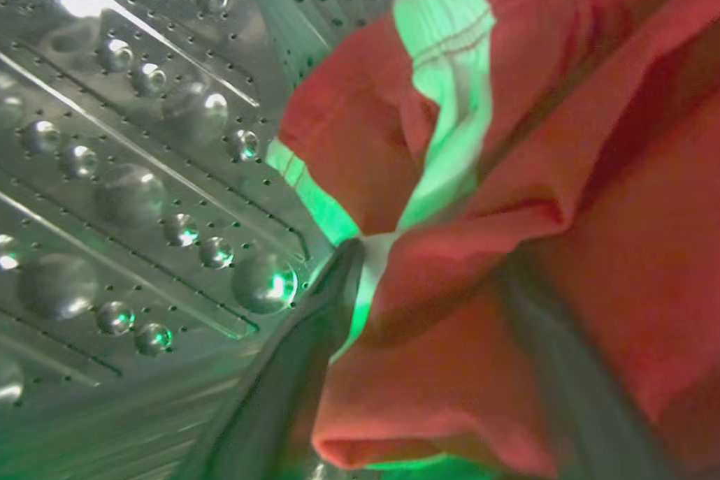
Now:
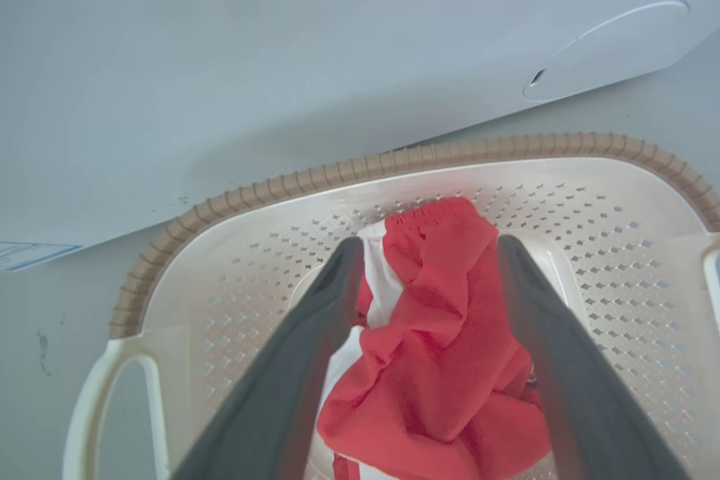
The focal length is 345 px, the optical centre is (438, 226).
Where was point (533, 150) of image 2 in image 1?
out of view
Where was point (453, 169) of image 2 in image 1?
out of view
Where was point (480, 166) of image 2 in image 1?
out of view
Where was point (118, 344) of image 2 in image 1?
out of view
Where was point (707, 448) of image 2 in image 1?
out of view
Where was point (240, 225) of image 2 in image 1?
out of view
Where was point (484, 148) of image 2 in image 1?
out of view
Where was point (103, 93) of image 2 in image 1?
out of view
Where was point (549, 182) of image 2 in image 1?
out of view
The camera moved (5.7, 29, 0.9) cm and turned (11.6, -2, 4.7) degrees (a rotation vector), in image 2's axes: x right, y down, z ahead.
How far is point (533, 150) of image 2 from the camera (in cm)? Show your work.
In image 1: out of view, so can't triangulate
Depth ≈ 17.2 cm
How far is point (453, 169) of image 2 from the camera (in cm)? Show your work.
In image 1: out of view, so can't triangulate
Depth ≈ 18.1 cm
